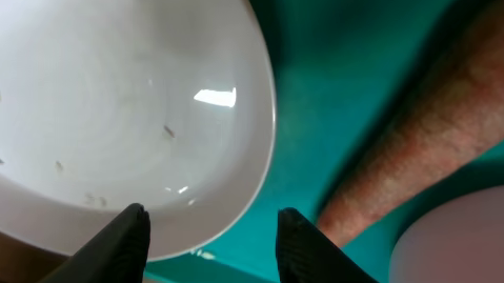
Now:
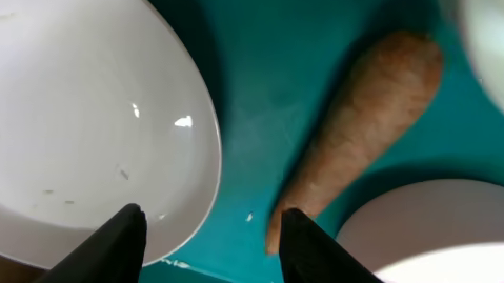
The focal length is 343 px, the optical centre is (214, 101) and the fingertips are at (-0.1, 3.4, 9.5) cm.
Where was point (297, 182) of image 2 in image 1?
[364, 175]
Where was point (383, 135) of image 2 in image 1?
out of view
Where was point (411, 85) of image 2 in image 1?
out of view
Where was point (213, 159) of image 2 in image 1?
[262, 140]
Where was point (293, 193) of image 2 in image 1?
[356, 187]
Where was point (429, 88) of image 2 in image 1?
out of view
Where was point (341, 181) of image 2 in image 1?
[431, 177]
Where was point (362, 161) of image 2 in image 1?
[467, 154]
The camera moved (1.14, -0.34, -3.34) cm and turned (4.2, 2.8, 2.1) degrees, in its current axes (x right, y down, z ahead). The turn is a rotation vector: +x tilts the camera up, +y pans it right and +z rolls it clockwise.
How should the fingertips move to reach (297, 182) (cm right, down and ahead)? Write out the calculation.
Same point in image 1: (364, 175)
Lens distortion: small
With the camera's turn undone = (364, 175) rotated by (-4.2, -2.8, -2.1) degrees = (350, 195)
Shift in x = 350 − 297 = 53 px
Pixels from centre = 350 − 214 = 136 px
Depth = (focal length × move right − pixels from centre × move ahead) ÷ shift = (343 × 1.14 − 136 × (-3.34)) ÷ 53 = (391.02 − (-454.24)) ÷ 53 = 845.26 ÷ 53 = 15.9 cm
Right of the camera = (x − centre x) × depth ÷ focal length = (297 − 214) × 15.9 ÷ 343 = 3.8 cm
Down from the camera = (y − centre y) × depth ÷ focal length = (182 − 101) × 15.9 ÷ 343 = 3.8 cm
Offset = (right, down, depth) − fingertips = (3.8, 3.8, 15.9) − (-0.1, 3.4, 9.5) = (3.9, 0.4, 6.4) cm
Between the fingers? no
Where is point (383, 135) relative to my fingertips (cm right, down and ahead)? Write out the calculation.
Same point in image 1: out of view, so can't triangulate
Depth by eye ≈ 12.6 cm
Right of the camera = (x − centre x) × depth ÷ focal length = (383 − 214) × 12.6 ÷ 343 = 6.2 cm
Down from the camera = (y − centre y) × depth ÷ focal length = (135 − 101) × 12.6 ÷ 343 = 1.2 cm
Offset = (right, down, depth) − fingertips = (6.2, 1.2, 12.6) − (-0.1, 3.4, 9.5) = (6.3, -2.2, 3.1) cm
Between the fingers? no
